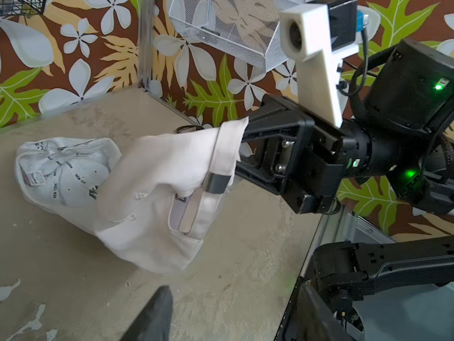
The dark buckle at (216, 183) lies to the gripper's left.
Relative to the end effector, the strap at (190, 215) falls on the left.
